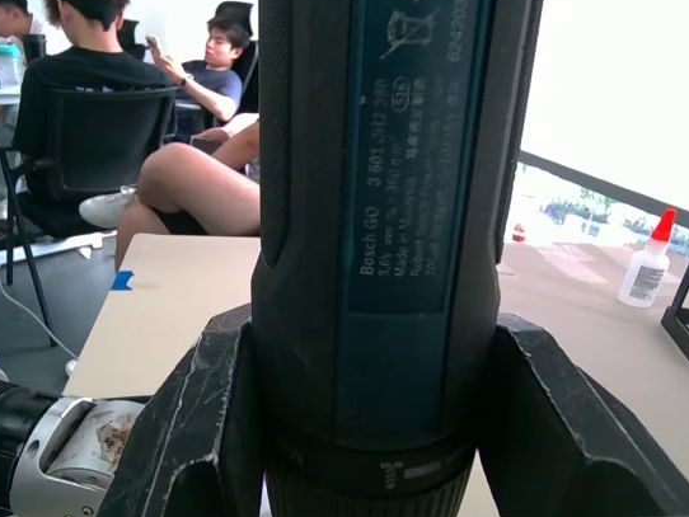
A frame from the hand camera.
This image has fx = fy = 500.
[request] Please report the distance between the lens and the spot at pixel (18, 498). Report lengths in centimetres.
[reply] ~22.5 centimetres
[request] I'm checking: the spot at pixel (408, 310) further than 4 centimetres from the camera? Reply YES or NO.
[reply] YES
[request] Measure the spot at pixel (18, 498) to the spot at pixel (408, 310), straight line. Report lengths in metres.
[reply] ~0.250 metres
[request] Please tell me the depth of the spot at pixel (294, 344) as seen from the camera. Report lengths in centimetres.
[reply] ~6.8 centimetres
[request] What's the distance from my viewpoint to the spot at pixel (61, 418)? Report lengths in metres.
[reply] ~0.238 metres
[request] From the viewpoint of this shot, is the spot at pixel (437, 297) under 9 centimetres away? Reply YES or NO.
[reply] YES
